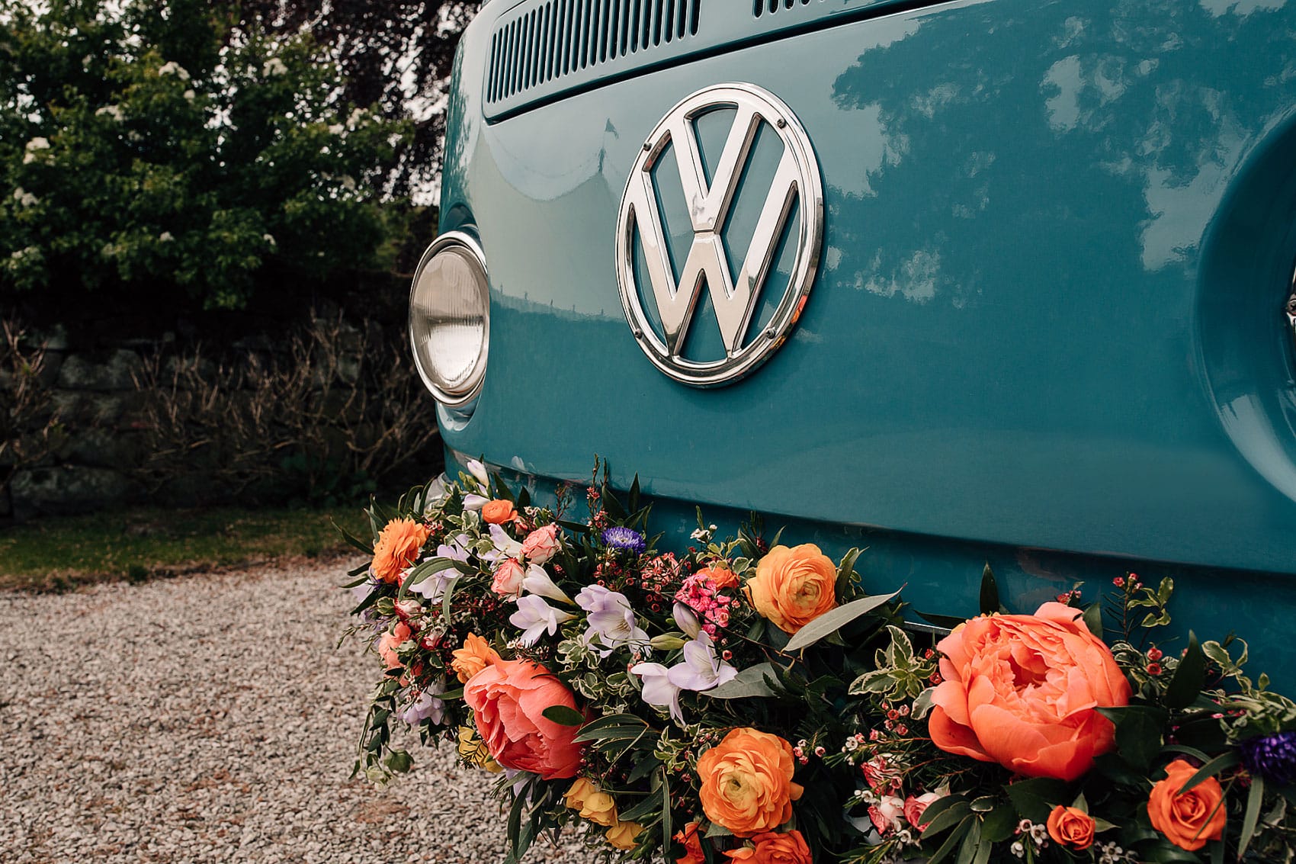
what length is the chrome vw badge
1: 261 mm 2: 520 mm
1
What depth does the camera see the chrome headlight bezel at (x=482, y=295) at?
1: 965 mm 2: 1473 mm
2
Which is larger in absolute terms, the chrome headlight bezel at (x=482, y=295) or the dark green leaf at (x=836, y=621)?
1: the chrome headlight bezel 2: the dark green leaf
1
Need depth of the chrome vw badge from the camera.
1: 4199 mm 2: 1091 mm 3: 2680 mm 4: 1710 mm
2
